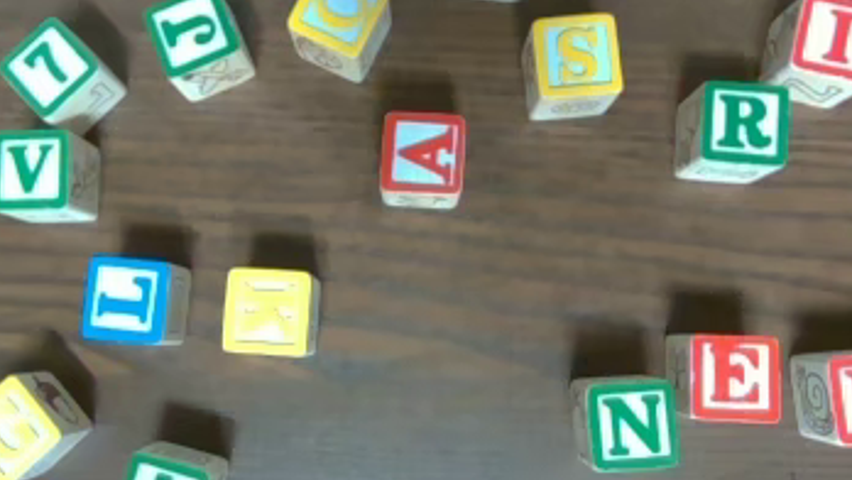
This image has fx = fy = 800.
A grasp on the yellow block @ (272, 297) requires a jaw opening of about 1.3 inches.
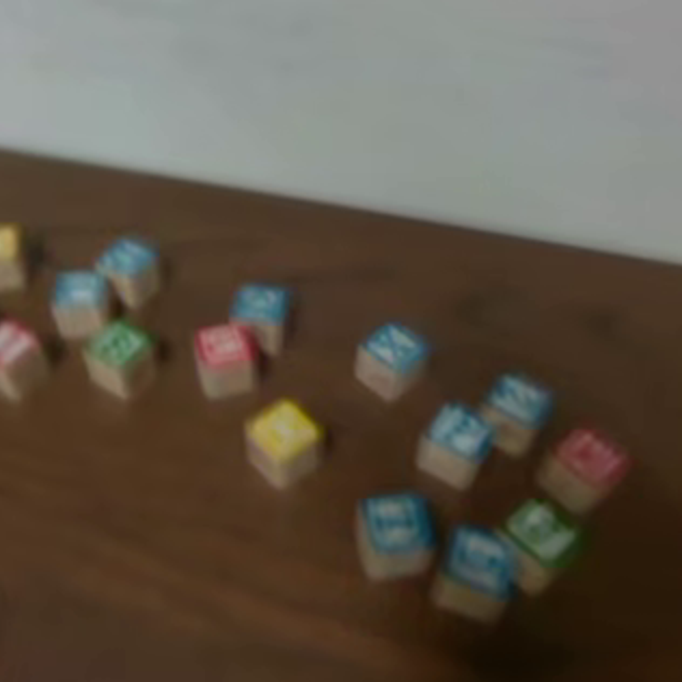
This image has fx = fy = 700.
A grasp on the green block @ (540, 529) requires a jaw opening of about 1.4 inches.
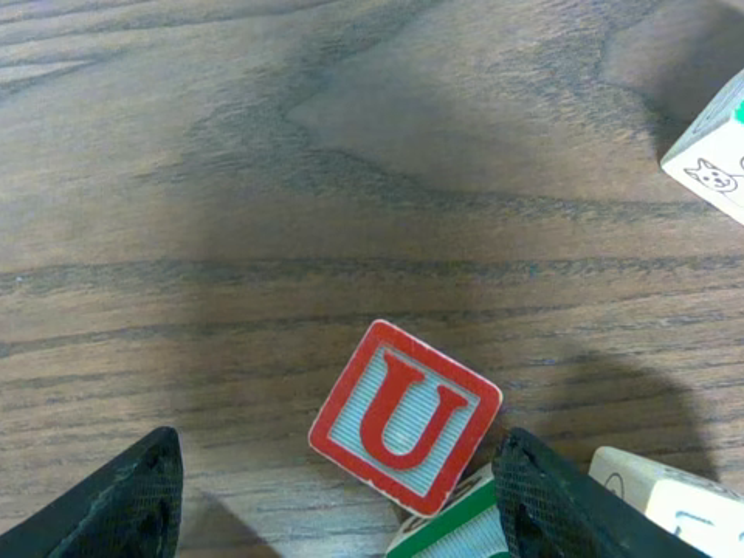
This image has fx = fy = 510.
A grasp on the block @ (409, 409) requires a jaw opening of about 1.2 inches.
